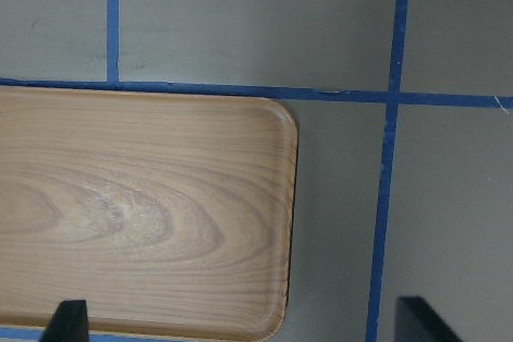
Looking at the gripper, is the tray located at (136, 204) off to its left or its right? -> Looks like left.
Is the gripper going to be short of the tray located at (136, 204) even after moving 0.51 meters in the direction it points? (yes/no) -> no
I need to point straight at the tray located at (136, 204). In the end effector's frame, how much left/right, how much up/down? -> Go 0.072 meters left and 0.044 meters down.
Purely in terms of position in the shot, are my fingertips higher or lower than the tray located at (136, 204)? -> The fingertips are lower in the shot.
